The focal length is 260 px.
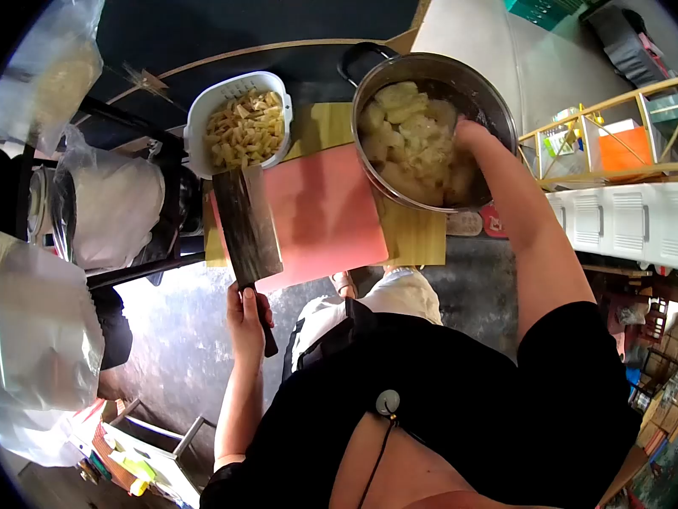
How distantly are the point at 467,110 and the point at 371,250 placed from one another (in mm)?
375

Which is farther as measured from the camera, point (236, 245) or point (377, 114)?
point (377, 114)

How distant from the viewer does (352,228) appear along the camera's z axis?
0.576 metres

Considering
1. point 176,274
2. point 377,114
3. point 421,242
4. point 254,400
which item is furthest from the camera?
point 176,274

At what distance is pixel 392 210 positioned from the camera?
1.919ft

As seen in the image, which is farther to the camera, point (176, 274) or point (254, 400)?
point (176, 274)

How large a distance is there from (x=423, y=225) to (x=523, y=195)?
0.305m

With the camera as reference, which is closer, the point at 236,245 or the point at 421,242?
the point at 236,245

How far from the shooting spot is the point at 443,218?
569 millimetres

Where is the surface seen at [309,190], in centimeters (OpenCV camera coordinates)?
(-6.7, -14.3, 57.1)

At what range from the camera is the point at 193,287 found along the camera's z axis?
1267mm

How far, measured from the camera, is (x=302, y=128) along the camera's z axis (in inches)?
23.03

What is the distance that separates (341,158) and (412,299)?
354mm

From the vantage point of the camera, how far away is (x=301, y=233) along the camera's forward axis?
0.577 m

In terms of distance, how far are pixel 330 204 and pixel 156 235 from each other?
0.425m

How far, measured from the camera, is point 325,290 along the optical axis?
1284 mm

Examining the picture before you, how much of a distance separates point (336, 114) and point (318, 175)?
163mm

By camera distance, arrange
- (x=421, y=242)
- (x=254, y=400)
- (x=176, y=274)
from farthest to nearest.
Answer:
(x=176, y=274)
(x=421, y=242)
(x=254, y=400)

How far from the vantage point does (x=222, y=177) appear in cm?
34.3

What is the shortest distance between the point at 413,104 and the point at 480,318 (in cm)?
119.2

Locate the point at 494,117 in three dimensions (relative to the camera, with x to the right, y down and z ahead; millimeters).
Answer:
(314, -287, 411)

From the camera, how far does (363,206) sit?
0.572 m

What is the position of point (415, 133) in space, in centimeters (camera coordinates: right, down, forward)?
(15.4, -25.1, 48.0)
